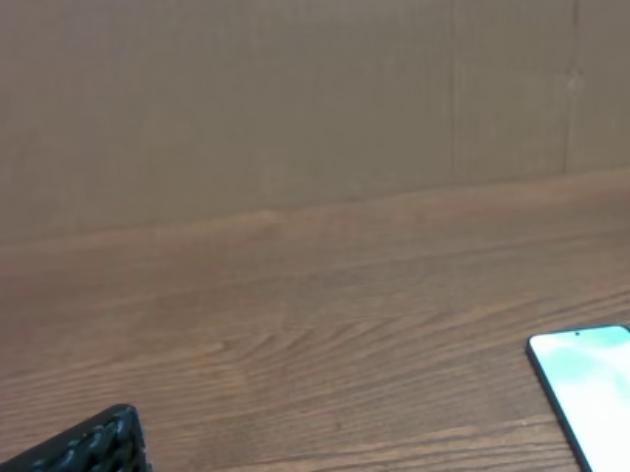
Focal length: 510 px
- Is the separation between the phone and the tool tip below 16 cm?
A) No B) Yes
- A)
